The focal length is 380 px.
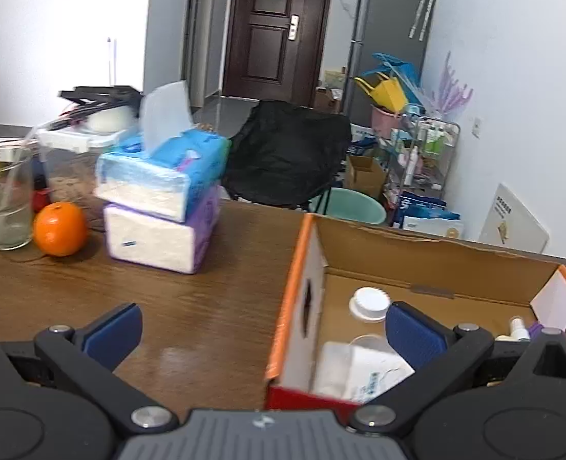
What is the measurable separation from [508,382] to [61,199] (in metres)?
0.482

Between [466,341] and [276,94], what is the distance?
4704mm

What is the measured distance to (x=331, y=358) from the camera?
9.69 inches

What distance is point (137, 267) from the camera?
0.389 meters

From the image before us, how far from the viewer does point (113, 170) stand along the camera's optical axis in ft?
1.134

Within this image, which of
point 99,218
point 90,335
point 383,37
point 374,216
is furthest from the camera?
point 383,37

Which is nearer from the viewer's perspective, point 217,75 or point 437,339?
point 437,339

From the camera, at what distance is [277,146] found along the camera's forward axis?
166.1 cm

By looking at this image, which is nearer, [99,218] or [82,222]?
[82,222]

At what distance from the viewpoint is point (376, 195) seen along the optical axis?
7.129ft

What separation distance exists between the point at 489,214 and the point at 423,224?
31.3cm

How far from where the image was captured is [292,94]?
4.456m

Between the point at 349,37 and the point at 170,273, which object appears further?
the point at 349,37

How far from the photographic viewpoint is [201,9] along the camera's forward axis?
3344mm

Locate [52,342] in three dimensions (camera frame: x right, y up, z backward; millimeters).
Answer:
(-57, -29, -81)

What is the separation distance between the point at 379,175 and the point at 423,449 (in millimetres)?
2183

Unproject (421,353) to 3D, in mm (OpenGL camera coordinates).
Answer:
(44, -39, -111)

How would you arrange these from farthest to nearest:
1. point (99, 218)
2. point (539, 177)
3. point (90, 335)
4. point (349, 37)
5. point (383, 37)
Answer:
point (349, 37), point (383, 37), point (539, 177), point (99, 218), point (90, 335)

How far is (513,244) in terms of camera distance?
118.8 centimetres

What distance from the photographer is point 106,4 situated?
2.091 meters

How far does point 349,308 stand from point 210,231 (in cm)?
18.3

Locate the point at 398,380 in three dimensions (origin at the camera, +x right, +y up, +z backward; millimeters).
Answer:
(78, -102, -237)

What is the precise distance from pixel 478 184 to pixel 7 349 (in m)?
1.782
